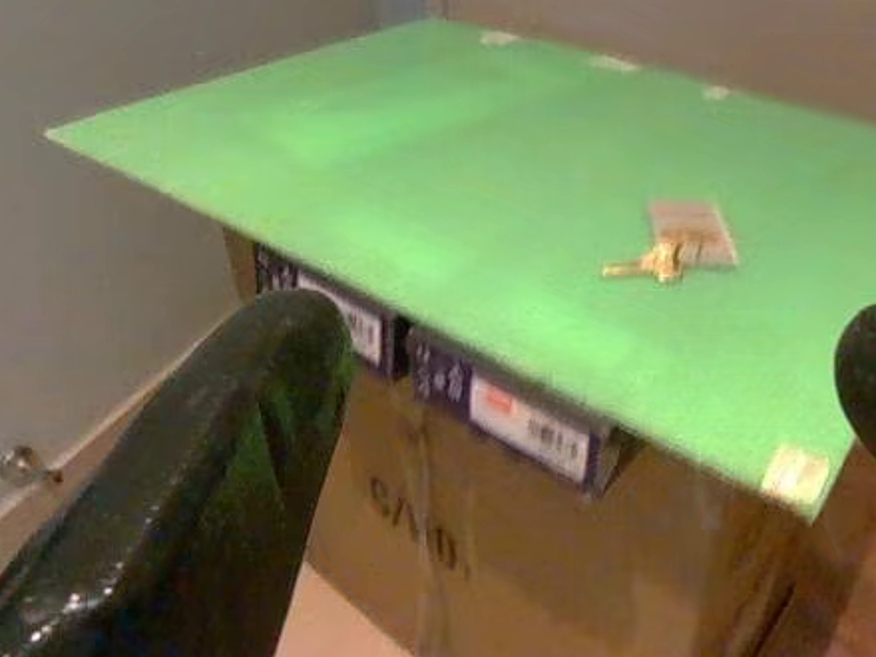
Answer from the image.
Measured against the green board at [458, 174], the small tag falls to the right in the image.
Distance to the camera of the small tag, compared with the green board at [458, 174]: closer.
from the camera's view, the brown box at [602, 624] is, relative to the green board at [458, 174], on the right.
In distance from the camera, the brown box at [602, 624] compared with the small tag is farther.
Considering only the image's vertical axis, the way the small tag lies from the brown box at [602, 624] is up.
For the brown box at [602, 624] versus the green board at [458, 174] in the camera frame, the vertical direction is down.
